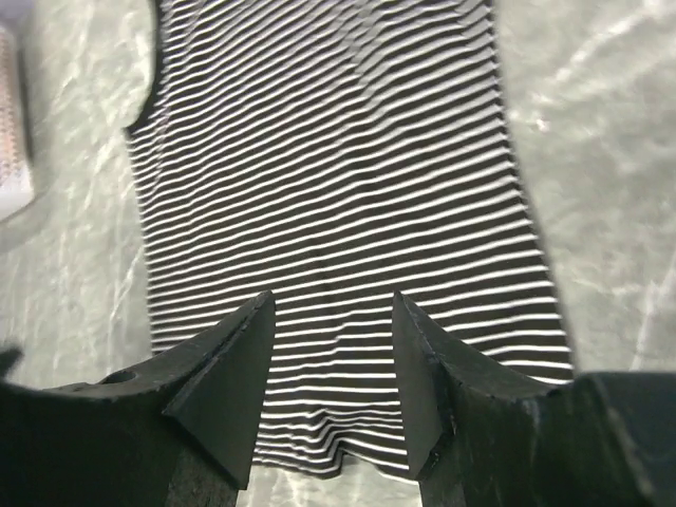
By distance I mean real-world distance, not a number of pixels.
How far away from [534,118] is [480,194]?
0.055 meters

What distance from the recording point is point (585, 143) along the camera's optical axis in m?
0.238

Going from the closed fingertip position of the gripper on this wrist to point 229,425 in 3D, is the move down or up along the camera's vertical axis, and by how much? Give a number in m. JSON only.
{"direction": "down", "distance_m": 0.019}

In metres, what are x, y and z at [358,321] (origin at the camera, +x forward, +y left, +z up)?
(0.319, -0.009, -0.054)

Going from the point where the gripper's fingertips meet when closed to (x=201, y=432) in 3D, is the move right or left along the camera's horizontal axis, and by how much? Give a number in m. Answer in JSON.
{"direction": "left", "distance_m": 0.020}

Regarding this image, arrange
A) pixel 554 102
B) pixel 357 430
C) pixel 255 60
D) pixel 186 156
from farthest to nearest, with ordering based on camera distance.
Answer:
pixel 186 156
pixel 255 60
pixel 357 430
pixel 554 102

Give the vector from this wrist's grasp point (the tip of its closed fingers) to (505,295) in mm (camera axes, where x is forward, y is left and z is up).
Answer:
(113, -106, -9)

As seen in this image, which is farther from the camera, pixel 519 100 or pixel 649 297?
pixel 519 100

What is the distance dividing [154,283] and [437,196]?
331 mm

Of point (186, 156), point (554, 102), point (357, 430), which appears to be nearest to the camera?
point (554, 102)

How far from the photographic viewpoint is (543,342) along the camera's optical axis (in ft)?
0.824

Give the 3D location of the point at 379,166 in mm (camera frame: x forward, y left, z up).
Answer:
(308, -25, 63)

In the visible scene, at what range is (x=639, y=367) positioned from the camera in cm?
22.6

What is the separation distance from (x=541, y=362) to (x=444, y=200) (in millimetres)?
120

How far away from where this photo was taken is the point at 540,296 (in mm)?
252

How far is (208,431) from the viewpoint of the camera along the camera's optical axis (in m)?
0.075

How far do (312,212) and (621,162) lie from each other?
0.214 m

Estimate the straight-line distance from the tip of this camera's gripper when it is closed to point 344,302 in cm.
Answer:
17.8

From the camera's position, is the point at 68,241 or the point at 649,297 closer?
the point at 649,297

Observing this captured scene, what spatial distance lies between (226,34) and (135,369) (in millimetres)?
389

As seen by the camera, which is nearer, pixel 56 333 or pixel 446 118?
pixel 446 118

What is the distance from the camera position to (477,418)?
4.5 cm

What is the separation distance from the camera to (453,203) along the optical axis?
0.916 feet

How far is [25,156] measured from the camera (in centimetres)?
61.2

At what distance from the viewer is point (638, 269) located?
225mm

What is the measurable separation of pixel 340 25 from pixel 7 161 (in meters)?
0.557

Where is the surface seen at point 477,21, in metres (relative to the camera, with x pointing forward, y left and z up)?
(0.268, -0.086, 0.150)
